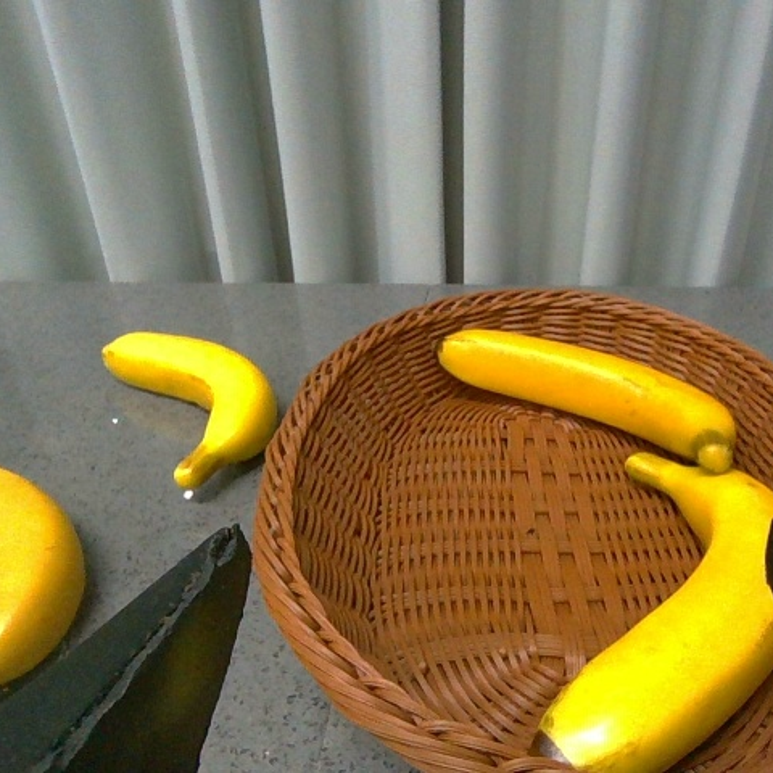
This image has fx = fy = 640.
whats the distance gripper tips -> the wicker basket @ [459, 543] Approximately 21.8 cm.
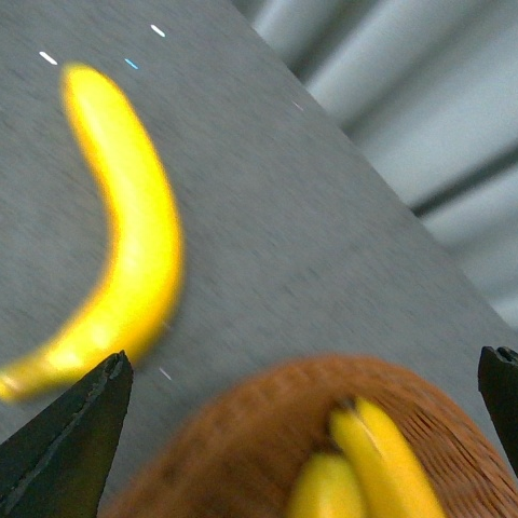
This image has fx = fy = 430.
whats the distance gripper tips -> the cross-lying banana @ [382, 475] Approximately 17.8 cm.
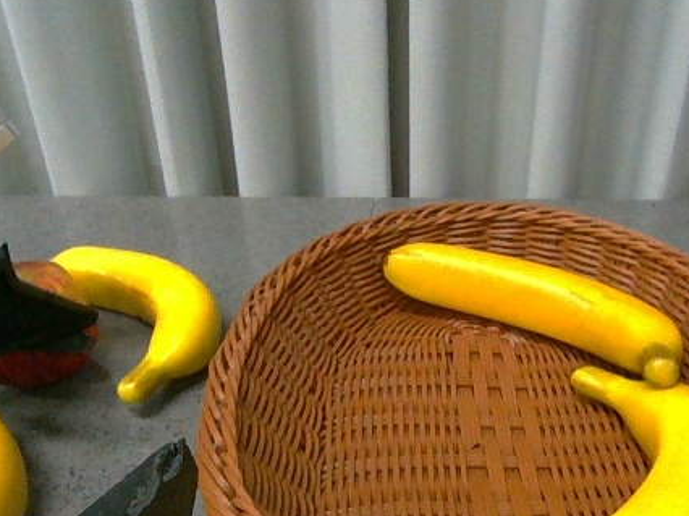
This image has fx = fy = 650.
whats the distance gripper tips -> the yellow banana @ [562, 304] Approximately 28.7 cm.
